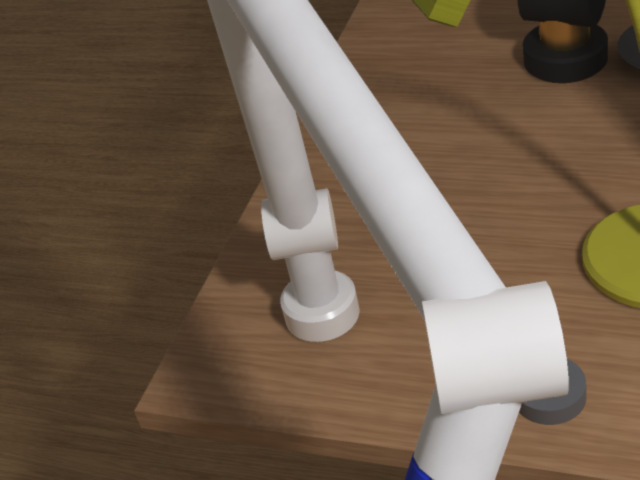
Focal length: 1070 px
Along the camera's viewing axis, point [328, 261] is 1022 millimeters out.
Along the camera's viewing axis, point [462, 358] is 509 millimeters out.
Along the camera's viewing axis, point [549, 374] is 509 millimeters out.
Along the camera's viewing axis, point [306, 221] is 972 millimeters out.
